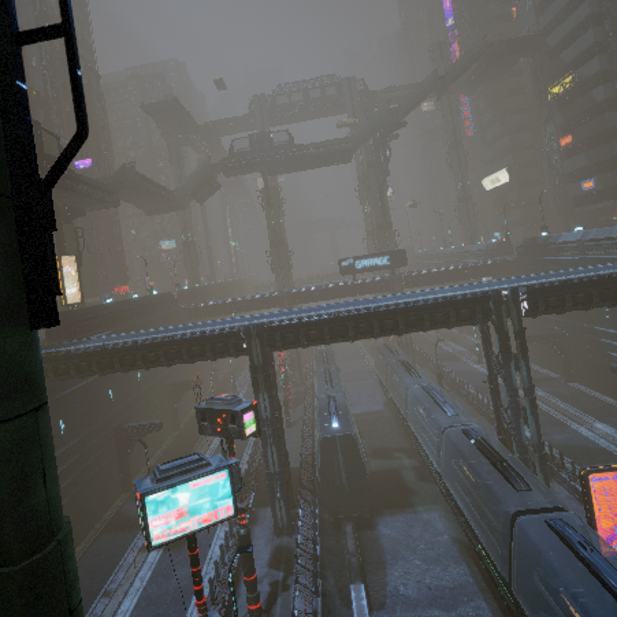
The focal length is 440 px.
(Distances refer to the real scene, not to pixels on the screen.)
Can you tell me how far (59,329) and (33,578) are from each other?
29.7 metres

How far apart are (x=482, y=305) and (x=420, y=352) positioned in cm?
3907

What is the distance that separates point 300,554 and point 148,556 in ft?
29.7

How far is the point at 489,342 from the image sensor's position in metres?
27.3

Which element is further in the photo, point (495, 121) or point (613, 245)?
point (495, 121)

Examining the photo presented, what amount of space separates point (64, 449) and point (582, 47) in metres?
61.4

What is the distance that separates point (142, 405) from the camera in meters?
38.4

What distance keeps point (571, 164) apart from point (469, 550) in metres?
47.5

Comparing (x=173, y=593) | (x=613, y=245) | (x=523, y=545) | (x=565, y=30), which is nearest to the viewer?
(x=523, y=545)

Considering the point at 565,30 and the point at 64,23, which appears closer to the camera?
the point at 64,23

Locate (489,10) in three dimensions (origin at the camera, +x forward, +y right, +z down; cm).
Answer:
(6903, 2910, -4855)

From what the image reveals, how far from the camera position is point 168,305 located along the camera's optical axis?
4950cm

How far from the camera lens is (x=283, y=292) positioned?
5434 cm

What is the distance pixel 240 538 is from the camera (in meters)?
19.5

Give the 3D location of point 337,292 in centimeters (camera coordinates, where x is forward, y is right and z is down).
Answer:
(5395, 328, -228)

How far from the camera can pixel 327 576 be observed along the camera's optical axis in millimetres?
23176

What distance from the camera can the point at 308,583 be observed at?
70.4 ft

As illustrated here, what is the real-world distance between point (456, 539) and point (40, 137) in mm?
35488

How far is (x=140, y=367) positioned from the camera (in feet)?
80.9

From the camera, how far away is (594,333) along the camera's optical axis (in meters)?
40.1

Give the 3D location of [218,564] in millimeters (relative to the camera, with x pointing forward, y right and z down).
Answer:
(22401, -4509, 12234)

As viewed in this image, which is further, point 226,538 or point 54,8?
point 54,8

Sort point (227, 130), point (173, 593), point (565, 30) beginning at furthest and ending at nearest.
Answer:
1. point (227, 130)
2. point (565, 30)
3. point (173, 593)
